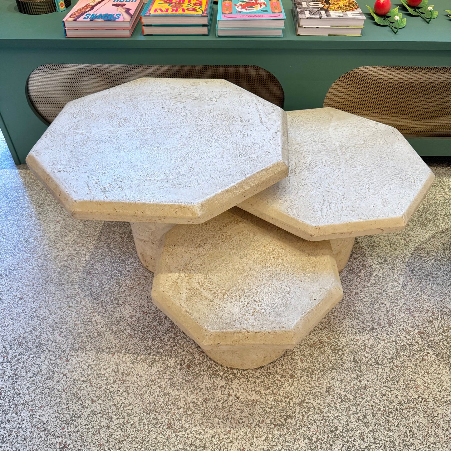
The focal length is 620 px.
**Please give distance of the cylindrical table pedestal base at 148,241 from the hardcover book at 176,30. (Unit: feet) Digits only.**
2.2

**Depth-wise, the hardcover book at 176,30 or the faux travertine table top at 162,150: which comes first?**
faux travertine table top

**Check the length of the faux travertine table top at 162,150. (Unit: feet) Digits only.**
2.1

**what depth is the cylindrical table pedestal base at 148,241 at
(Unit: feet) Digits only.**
5.8

